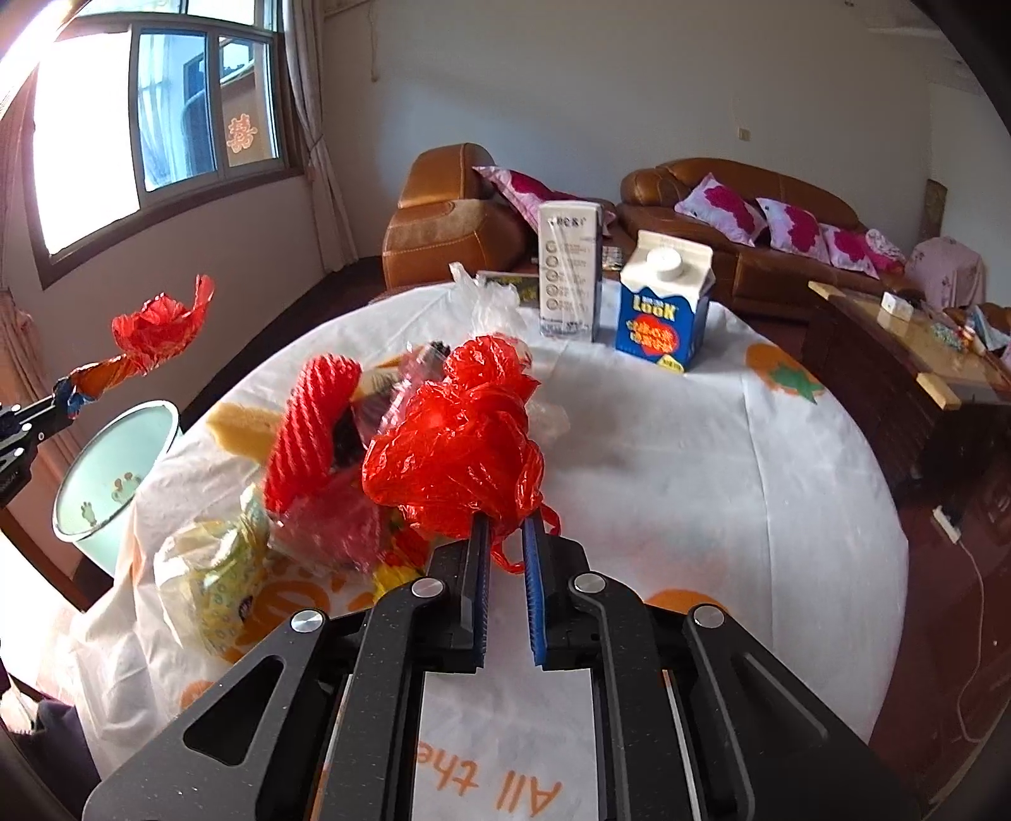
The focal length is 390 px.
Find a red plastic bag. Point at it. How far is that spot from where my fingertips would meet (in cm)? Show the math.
Where the fingertips would meet: pixel (503, 521), depth ≈ 12.9 cm
Red plastic bag: pixel (461, 454), depth ≈ 11.5 cm
Ahead = object depth − fingertip depth = 11.5 − 12.9 = -1.4 cm
Right of the fingertips ≈ -1.3 cm
Down from the fingertips ≈ -2.5 cm
Straight-line distance = √(ahead² + right² + down²) = √((-1.4)² + (-1.3)² + (-2.5)²) = 3.1 cm
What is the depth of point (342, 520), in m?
0.162
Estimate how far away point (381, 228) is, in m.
2.472
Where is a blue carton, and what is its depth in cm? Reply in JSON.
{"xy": [668, 280], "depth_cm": 29.0}
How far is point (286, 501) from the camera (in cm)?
15.5
